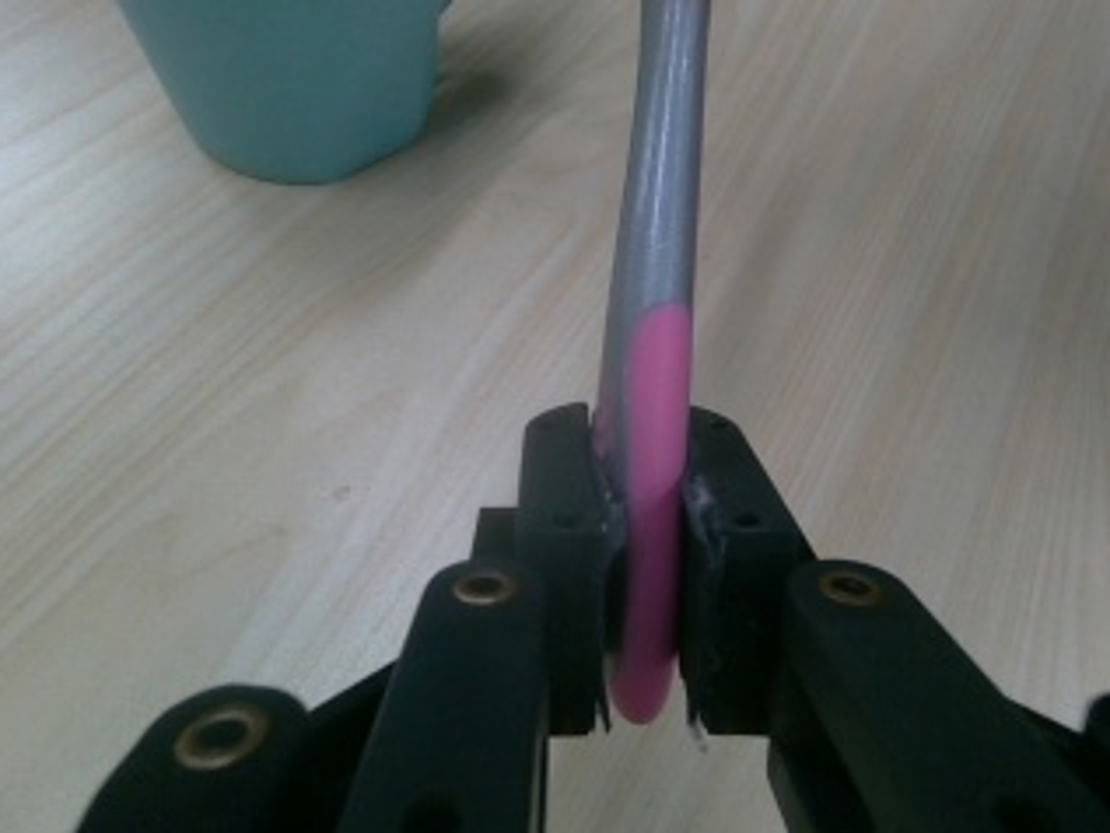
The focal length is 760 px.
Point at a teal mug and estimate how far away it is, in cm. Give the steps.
Pixel: (299, 78)
Edge pixels: (169, 91), (432, 91)
Span in the image = 432 - 169 = 263 px
True span ≈ 6.7 cm
Depth = focal length · true span / span in the image = 760 · 6.7 / 263 = 19.4 cm
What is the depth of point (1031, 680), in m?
0.160
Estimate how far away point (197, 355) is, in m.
0.181
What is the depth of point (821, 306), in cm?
20.9
